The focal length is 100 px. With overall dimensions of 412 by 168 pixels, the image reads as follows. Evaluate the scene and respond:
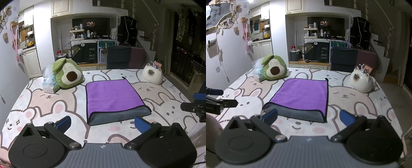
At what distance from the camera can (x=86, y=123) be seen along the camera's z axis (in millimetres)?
382

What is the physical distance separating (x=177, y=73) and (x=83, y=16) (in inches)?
124.07

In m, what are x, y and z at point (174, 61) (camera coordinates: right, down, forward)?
(2.321, -1.069, 2.317)

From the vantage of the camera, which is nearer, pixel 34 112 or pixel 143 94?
pixel 34 112

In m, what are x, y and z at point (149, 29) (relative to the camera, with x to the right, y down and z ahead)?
(1.190, -1.637, 1.821)

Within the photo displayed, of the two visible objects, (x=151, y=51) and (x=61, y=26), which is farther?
(x=151, y=51)

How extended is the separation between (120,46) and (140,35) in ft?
3.722

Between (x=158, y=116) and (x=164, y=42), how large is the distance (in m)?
3.173

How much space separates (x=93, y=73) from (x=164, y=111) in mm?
575

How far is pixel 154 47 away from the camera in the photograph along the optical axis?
2171 mm

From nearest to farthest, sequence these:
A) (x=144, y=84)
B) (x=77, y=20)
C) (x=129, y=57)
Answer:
1. (x=144, y=84)
2. (x=129, y=57)
3. (x=77, y=20)

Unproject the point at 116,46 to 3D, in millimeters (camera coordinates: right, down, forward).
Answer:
(200, -694, 1264)

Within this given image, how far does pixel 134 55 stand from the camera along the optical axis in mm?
1946

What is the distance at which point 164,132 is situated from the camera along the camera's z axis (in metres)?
0.081

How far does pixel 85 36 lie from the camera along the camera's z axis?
1.926m

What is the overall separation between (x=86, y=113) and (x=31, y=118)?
288 mm

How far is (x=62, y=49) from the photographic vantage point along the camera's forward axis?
218.3 cm

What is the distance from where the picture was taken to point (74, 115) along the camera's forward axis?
411 mm

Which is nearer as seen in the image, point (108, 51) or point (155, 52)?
point (108, 51)

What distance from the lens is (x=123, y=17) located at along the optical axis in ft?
5.134

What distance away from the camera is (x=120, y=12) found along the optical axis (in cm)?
149.5

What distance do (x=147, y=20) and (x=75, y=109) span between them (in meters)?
2.591

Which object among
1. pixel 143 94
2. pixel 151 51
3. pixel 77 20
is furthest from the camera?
pixel 151 51
